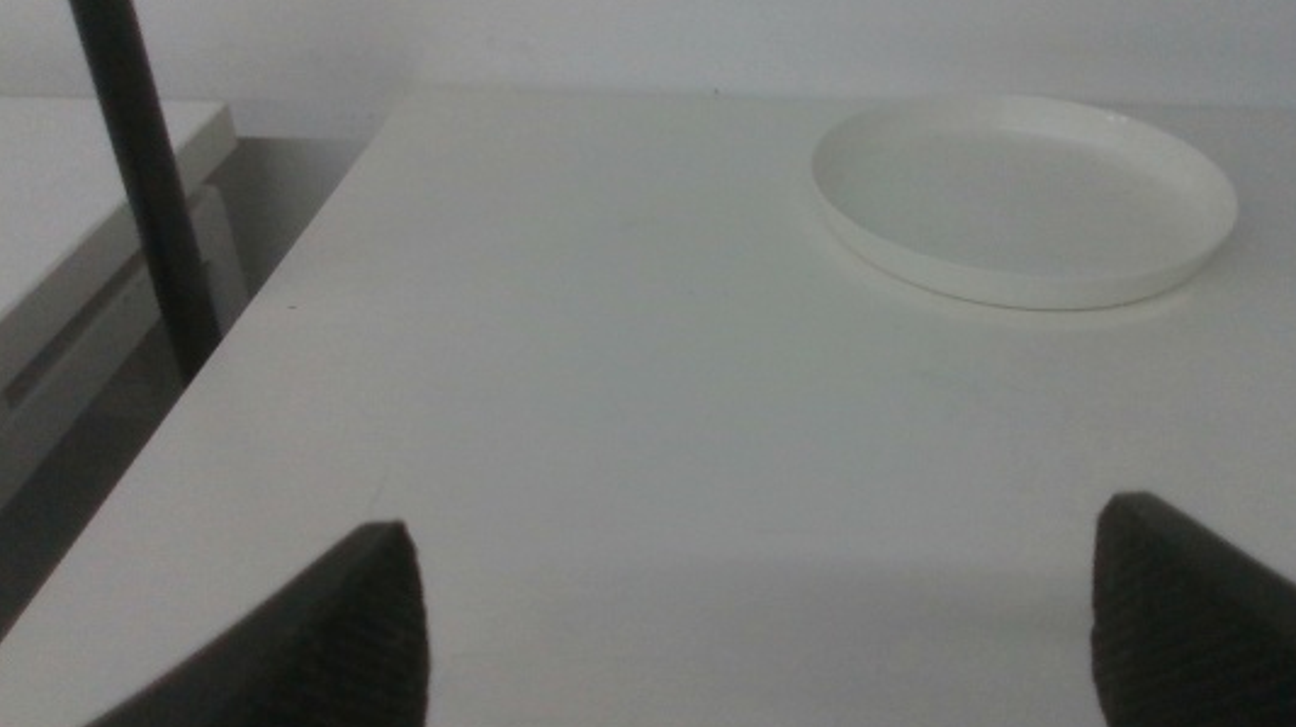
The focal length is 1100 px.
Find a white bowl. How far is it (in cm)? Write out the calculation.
Position in the image: (1022, 195)
Edges: (825, 203), (1236, 203)
Apparent size = 1236 - 825 = 411 px
Physical size: about 17.9 cm
Distance = focal length * physical size / apparent size = 1100 * 17.9 / 411 = 47.9 cm
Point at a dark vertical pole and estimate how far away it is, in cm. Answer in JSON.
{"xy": [125, 110], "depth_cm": 38.3}
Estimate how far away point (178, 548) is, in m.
0.326
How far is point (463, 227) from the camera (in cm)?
49.5
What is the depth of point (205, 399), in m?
0.387
